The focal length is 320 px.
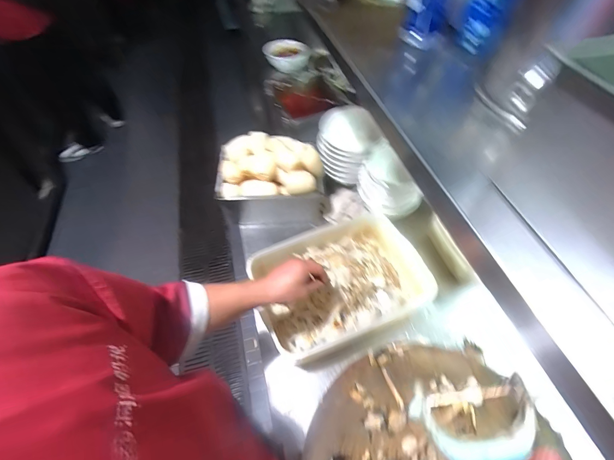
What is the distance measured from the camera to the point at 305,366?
2.335 feet

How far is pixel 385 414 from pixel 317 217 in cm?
58.8

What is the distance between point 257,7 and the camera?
200.1 centimetres

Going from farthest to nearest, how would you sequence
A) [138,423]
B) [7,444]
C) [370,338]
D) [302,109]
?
1. [302,109]
2. [370,338]
3. [138,423]
4. [7,444]

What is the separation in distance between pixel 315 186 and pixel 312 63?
948 millimetres

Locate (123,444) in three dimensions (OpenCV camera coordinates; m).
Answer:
(-0.130, 0.153, 0.226)

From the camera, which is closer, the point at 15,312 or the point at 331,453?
the point at 15,312

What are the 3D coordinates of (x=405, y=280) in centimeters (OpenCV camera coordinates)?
(25.7, 13.3, 82.9)

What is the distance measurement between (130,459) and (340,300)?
51.6cm

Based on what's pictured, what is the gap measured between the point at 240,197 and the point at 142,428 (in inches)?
26.37

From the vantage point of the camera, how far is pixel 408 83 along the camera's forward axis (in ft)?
1.895

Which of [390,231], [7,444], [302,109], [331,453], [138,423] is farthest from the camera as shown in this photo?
[302,109]

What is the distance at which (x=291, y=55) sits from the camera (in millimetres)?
1484

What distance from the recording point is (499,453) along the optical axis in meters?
0.167

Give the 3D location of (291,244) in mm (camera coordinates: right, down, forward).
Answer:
(-36, 35, 780)

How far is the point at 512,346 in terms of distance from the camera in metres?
0.769

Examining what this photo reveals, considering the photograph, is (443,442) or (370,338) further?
(370,338)

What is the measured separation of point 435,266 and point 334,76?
0.874 meters

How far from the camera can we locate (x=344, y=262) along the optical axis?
76.2 centimetres

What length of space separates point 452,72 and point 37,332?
0.642 metres

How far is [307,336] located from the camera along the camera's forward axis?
69.7 centimetres

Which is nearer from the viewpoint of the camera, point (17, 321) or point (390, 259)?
point (17, 321)

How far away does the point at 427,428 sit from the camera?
0.180m
